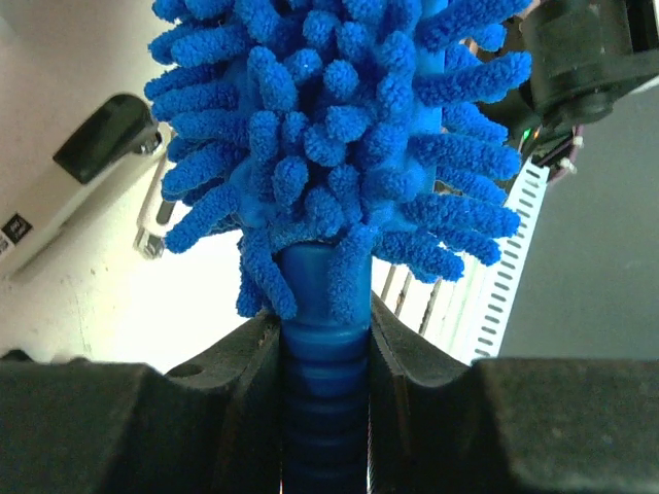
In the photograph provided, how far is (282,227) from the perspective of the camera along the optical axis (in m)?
0.098

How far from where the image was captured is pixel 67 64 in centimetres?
29.3

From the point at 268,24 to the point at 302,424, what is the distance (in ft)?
0.316

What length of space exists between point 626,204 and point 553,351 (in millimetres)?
186

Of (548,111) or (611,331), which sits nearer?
(548,111)

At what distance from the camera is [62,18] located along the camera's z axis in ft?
0.964

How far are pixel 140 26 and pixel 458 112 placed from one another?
0.304 m

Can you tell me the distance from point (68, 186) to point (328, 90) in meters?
0.227

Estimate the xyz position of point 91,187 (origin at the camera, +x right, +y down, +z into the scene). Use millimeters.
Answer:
(-154, -38, 259)

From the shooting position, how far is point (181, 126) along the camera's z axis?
0.101m

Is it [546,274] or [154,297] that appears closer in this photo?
[154,297]

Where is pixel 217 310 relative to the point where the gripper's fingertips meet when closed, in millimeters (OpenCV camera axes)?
(-86, 32, 166)

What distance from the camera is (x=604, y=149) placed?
439mm

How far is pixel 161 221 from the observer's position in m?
0.298

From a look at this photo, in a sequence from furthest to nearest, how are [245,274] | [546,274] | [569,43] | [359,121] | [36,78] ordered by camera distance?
[546,274] > [36,78] > [569,43] > [245,274] > [359,121]

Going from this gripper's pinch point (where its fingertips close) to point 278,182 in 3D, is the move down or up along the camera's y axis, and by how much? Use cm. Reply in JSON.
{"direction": "up", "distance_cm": 3.2}

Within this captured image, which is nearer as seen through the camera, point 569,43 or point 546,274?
point 569,43

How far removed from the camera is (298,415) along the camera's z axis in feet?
0.337

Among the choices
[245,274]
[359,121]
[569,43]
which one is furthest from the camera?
[569,43]

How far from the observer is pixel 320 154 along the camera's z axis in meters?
0.088

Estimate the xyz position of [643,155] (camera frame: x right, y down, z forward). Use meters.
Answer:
(0.353, -0.102, 0.451)

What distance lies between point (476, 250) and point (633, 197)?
0.463m

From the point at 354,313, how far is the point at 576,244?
0.408 meters

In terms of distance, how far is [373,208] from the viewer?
93 mm

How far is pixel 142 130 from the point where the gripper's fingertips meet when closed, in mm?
183

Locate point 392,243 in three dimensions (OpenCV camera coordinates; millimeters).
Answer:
(16, -1, 100)

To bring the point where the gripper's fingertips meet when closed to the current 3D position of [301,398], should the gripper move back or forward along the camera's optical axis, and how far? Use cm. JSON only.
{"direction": "back", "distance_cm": 4.7}
